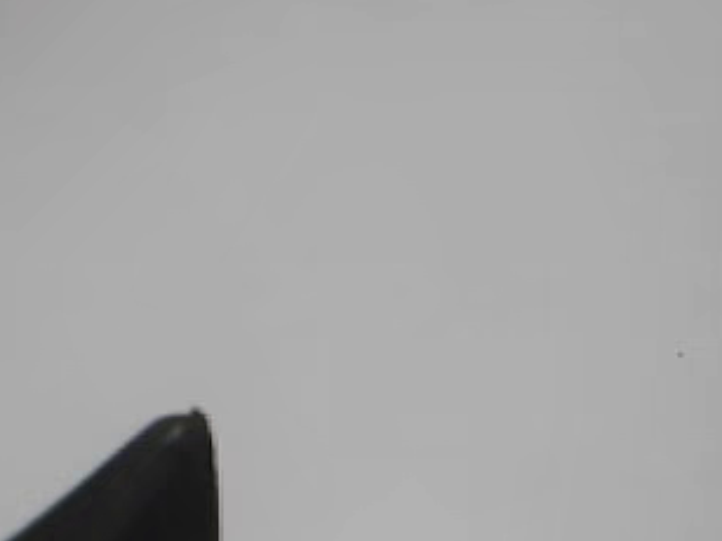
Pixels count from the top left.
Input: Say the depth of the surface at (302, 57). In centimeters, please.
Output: 48.8
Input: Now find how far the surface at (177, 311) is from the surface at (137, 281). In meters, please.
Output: 0.021
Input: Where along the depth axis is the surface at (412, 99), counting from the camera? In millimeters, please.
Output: 462
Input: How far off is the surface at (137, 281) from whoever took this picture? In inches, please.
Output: 16.5
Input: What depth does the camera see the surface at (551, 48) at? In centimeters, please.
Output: 47.9
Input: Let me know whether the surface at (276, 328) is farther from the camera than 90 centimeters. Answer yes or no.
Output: no
